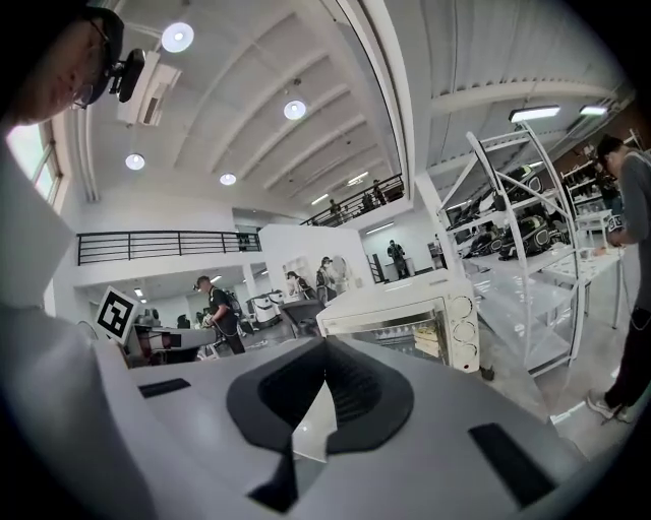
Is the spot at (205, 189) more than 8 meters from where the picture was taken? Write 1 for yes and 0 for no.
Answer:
0
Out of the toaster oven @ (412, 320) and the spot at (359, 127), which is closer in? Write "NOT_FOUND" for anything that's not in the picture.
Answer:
toaster oven @ (412, 320)
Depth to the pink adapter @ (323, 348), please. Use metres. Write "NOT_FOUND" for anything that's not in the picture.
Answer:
NOT_FOUND
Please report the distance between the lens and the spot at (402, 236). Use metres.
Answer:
4.73
